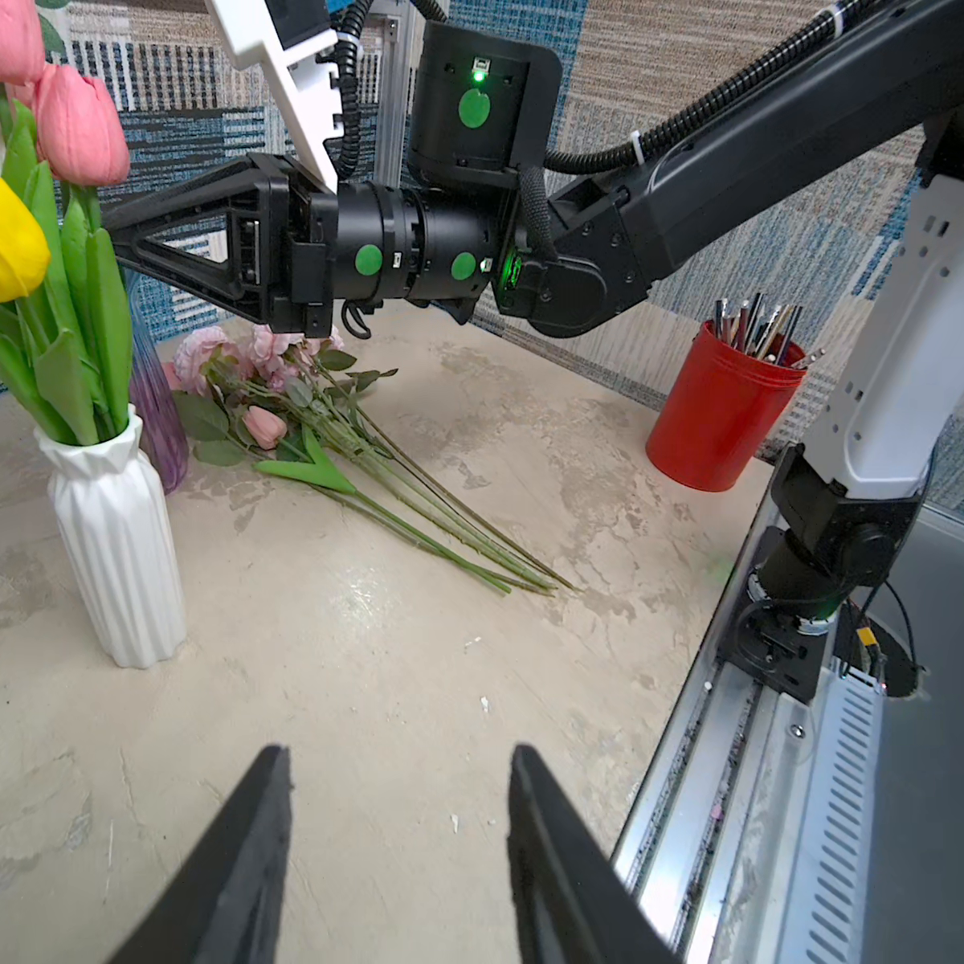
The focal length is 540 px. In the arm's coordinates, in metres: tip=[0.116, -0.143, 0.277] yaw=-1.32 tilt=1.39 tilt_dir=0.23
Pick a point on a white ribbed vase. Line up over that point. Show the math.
White ribbed vase: pixel (104, 487)
Spot straight below the gripper: below the picture
Offset right in the picture: about -0.155 m
Offset up in the picture: about 0.186 m
Picture right, in the arm's axes = (cos(yaw), sin(yaw)) = (cos(-1.32), sin(-1.32)) = (0.248, -0.969)
Picture up, in the arm's axes = (-sin(yaw), cos(yaw)) = (0.969, 0.248)
Move = offset right * picture right + offset up * picture up = -0.155 * (0.248, -0.969) + 0.186 * (0.969, 0.248) = (0.142, 0.196) m
Target = tip + move = (0.116, -0.143) + (0.142, 0.196) = (0.258, 0.053) m
Length of the move = sqrt(0.142^2 + 0.196^2) = 0.242 m
Lined up before moving (within 0.02 m)? 0.242 >= 0.02, so no
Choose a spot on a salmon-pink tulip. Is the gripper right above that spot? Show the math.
Salmon-pink tulip: pixel (83, 145)
Spot straight below the gripper: below the picture
Offset right in the picture: about -0.141 m
Offset up in the picture: about 0.218 m
Picture right, in the arm's axes = (cos(yaw), sin(yaw)) = (cos(-1.32), sin(-1.32)) = (0.248, -0.969)
Picture up, in the arm's axes = (-sin(yaw), cos(yaw)) = (0.969, 0.248)
Move = offset right * picture right + offset up * picture up = -0.141 * (0.248, -0.969) + 0.218 * (0.969, 0.248) = (0.176, 0.191) m
Target = tip + move = (0.116, -0.143) + (0.176, 0.191) = (0.292, 0.048) m
Length of the move = sqrt(0.176^2 + 0.191^2) = 0.260 m
Lined up (within 0.02 m)? 0.260 >= 0.02, so no
